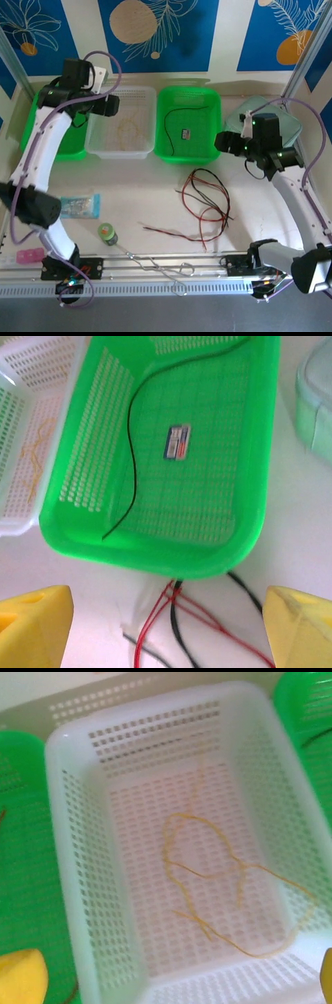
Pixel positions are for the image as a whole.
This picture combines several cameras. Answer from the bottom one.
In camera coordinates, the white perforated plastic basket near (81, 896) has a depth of 314 mm.
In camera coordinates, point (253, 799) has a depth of 411 mm.
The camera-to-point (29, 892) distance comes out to 418 mm.
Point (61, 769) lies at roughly 364 mm from the camera.
